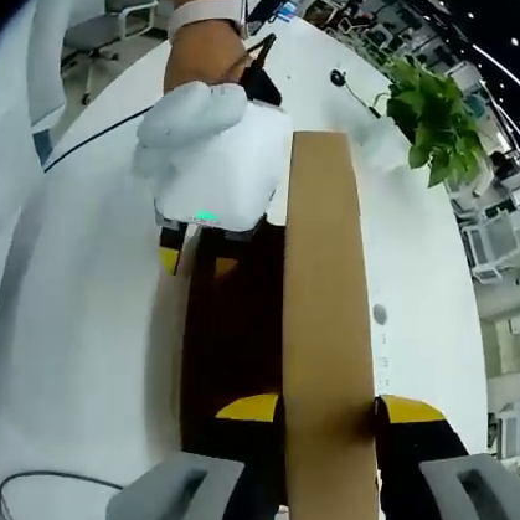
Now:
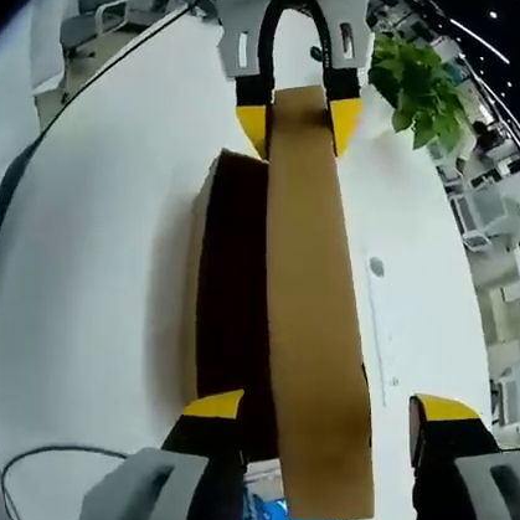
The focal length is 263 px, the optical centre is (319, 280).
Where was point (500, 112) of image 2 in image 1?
[517, 141]
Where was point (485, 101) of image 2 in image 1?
[503, 128]
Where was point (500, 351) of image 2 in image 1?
[502, 384]
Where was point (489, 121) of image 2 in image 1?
[506, 149]
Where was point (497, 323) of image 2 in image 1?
[501, 355]
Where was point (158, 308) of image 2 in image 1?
[157, 349]
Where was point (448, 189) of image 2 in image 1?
[461, 220]
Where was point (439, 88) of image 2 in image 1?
[459, 125]
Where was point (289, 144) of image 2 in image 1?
moved
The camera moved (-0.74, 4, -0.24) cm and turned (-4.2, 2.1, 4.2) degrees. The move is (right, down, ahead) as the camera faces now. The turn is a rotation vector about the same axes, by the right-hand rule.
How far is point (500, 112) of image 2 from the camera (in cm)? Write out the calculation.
Match in image 1: (517, 141)
Lens distortion: too large to triangulate
Estimated depth ≈ 414.6 cm
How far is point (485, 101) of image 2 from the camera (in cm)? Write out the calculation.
Match in image 1: (503, 128)
Lens distortion: too large to triangulate
Estimated depth ≈ 430.6 cm
